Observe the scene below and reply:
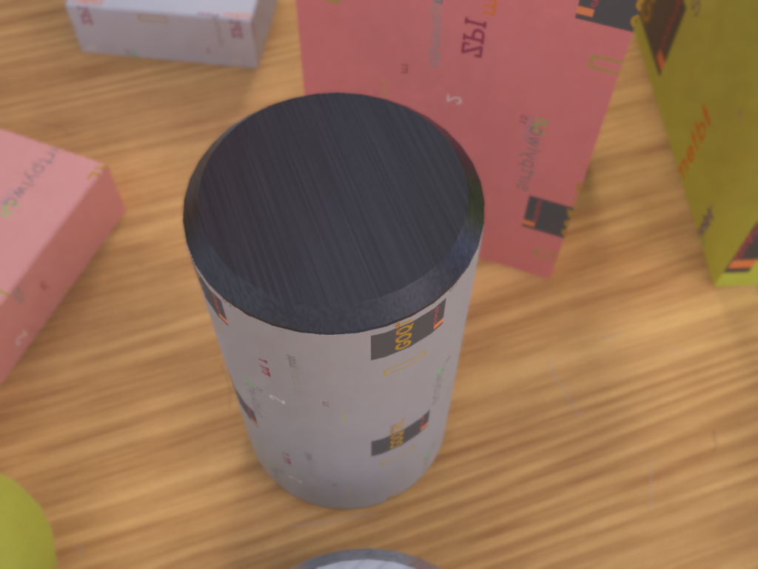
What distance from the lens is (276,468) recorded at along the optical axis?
0.815 feet

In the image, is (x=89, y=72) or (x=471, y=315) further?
(x=89, y=72)

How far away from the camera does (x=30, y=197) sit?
11.59 inches

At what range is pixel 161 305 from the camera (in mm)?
304

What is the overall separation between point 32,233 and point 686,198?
249mm

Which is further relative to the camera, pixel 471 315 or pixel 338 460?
pixel 471 315

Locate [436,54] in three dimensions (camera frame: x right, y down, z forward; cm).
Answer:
(1.7, -6.7, 24.1)

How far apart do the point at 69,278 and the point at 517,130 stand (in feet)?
0.56

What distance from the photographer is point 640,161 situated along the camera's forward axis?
0.34m

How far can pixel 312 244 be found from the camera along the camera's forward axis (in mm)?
170

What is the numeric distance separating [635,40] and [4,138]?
27.5cm

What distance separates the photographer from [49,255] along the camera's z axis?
0.29m

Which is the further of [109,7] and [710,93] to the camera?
[109,7]

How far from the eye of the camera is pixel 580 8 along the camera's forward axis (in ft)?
0.69

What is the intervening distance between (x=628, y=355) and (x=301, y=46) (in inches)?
6.10

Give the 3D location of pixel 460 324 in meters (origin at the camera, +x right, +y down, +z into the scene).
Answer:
(0.019, 0.010, 0.197)

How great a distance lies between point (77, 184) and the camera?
0.30 metres
